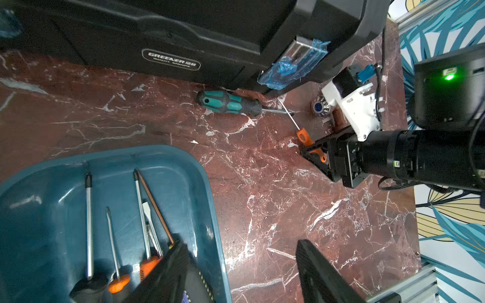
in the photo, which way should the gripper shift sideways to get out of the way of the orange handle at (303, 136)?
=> left
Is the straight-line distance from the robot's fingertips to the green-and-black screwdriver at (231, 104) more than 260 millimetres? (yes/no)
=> no
